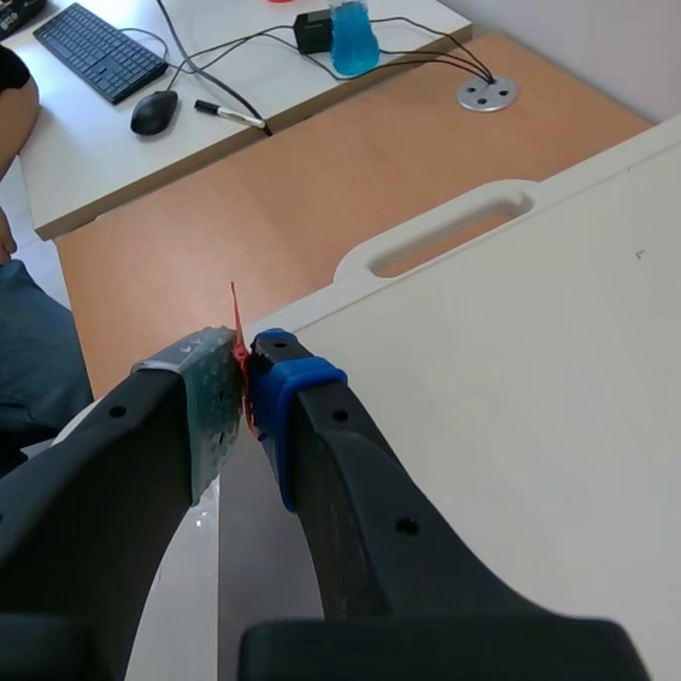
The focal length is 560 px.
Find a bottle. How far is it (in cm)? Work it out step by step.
Pixel: (355, 48)
Endpoints: (332, 38), (374, 37)
Size in the image = sqrt((374 - 332)^2 + (38 - 37)^2) = 42 px
True size ≈ 6.0 cm
Depth = focal length * true size / size in the image = 560 * 6.0 / 42 = 80.0 cm
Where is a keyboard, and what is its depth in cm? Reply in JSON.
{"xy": [112, 63], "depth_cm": 95.0}
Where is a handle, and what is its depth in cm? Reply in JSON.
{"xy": [510, 197], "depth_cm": 32.9}
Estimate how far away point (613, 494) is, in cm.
22.3
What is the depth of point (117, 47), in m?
0.974
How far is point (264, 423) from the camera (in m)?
0.112
